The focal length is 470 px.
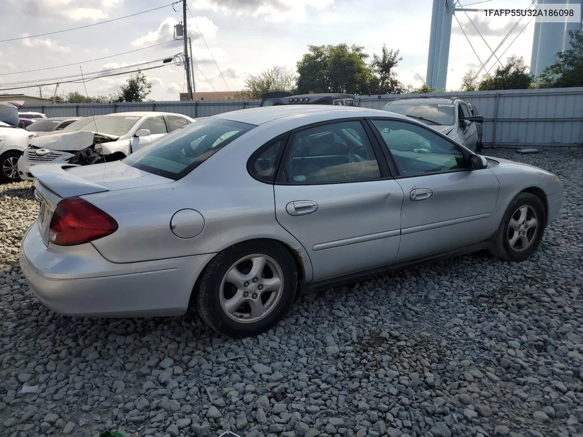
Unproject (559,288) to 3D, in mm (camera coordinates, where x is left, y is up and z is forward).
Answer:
(-2266, -596, 4007)

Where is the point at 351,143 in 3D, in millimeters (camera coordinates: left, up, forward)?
(-448, 566, 3570)

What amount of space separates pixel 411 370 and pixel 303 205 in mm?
1235

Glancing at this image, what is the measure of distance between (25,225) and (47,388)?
4077 mm

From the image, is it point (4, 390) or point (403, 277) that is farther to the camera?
point (403, 277)

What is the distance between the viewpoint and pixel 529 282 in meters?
4.16

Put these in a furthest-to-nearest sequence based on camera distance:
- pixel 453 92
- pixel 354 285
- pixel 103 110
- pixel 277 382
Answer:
1. pixel 103 110
2. pixel 453 92
3. pixel 354 285
4. pixel 277 382

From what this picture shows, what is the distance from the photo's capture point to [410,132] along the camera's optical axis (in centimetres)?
391

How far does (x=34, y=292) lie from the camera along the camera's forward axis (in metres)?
2.88

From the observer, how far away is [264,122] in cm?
339

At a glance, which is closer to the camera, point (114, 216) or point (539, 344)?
point (114, 216)

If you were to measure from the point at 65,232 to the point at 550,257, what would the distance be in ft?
14.4

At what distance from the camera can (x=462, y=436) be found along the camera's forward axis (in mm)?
2323

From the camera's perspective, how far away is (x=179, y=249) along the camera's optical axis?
2787 millimetres

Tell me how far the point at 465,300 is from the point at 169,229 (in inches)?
96.4

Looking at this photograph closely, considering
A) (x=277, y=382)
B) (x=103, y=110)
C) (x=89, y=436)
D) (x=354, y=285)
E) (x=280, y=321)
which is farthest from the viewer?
(x=103, y=110)

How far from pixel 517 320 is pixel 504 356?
573mm

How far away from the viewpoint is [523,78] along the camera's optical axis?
82.2 feet

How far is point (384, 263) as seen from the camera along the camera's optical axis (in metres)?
3.69

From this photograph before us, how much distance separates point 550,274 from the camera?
432cm

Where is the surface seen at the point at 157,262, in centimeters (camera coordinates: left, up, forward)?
(78, -26, 276)

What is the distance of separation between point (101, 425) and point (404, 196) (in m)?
2.51

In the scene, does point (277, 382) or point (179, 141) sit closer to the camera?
point (277, 382)
